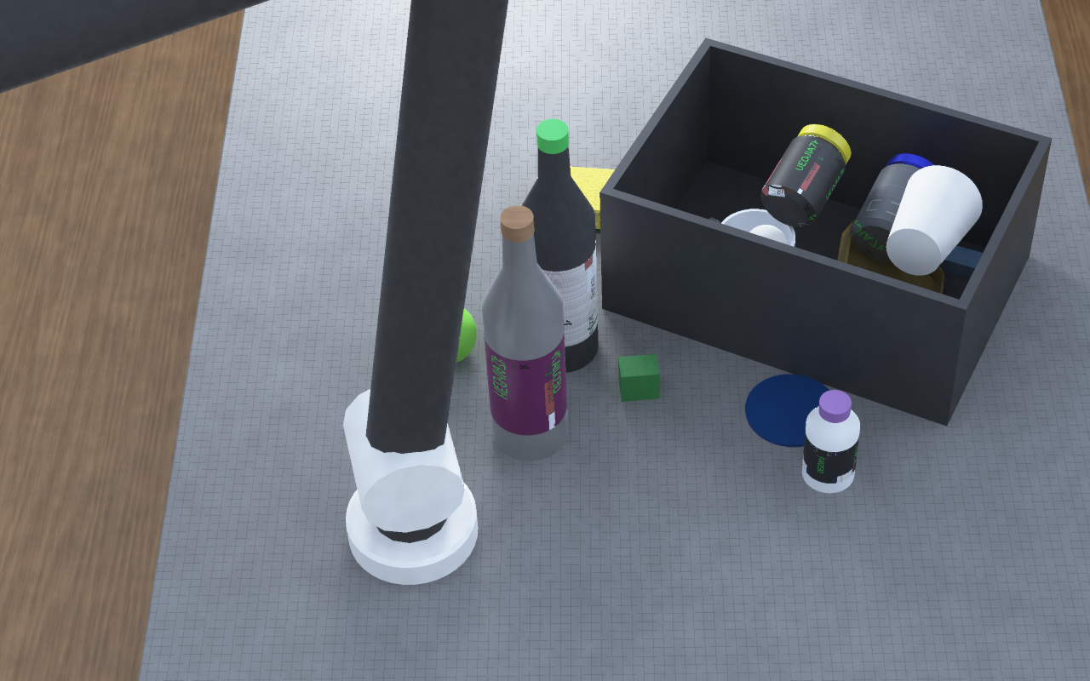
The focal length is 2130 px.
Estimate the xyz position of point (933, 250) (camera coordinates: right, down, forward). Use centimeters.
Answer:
(37.3, -8.6, 204.2)

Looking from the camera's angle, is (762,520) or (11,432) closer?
(762,520)

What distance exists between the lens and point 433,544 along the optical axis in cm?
199.8

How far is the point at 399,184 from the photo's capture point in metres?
1.696

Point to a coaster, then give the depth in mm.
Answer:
(783, 408), 2135 mm

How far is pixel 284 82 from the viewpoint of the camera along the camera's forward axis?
2501mm

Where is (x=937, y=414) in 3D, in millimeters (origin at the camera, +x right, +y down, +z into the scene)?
(389, 73, 2111)

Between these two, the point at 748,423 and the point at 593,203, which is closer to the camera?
the point at 748,423

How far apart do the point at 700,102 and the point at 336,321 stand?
455mm

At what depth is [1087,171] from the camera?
3335 millimetres

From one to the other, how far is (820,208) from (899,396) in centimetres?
20.4

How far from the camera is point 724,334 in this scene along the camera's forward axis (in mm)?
2178

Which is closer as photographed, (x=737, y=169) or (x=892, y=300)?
(x=892, y=300)

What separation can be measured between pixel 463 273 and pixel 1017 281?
739 millimetres

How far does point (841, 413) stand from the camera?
1994 mm

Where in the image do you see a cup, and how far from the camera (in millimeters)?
(932, 219), 2047 millimeters

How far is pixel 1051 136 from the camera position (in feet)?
7.851

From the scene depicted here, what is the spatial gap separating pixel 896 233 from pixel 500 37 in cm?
59.9

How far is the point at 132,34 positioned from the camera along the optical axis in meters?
1.506
